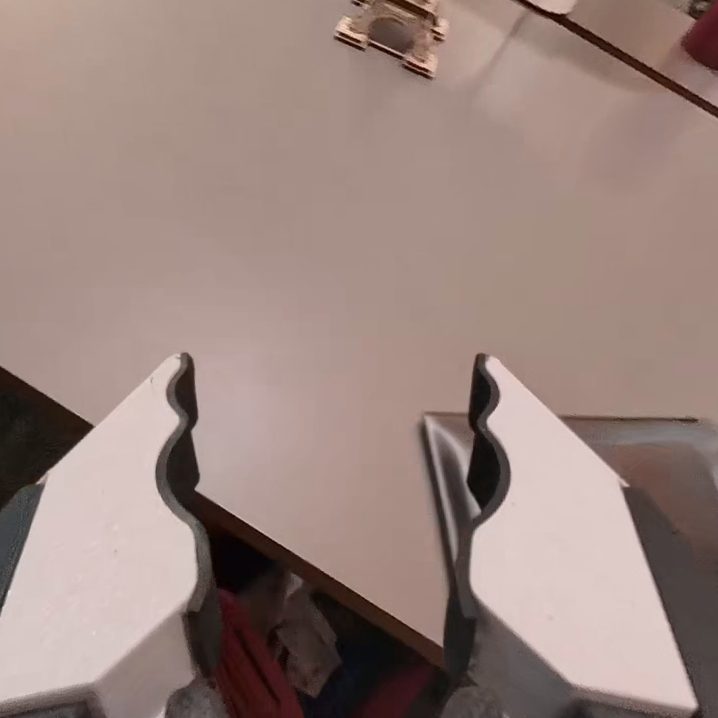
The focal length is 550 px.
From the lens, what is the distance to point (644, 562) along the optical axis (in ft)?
0.250

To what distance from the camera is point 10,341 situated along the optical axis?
0.255 meters

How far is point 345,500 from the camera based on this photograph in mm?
262

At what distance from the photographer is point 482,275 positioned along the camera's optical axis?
0.369m

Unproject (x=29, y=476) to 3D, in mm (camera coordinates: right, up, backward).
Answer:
(-557, -202, -879)

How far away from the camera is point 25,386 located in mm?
249

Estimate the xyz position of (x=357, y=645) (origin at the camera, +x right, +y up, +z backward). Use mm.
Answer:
(-1, -234, -423)

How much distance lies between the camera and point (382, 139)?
41.1cm

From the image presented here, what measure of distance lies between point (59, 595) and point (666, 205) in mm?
521

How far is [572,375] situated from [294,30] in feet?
1.111

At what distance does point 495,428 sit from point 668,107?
58.0cm

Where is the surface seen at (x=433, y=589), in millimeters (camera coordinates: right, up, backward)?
(35, -111, -252)

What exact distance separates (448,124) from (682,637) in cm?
43.5

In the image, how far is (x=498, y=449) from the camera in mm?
98

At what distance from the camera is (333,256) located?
1.118 ft

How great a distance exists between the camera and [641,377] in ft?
1.192
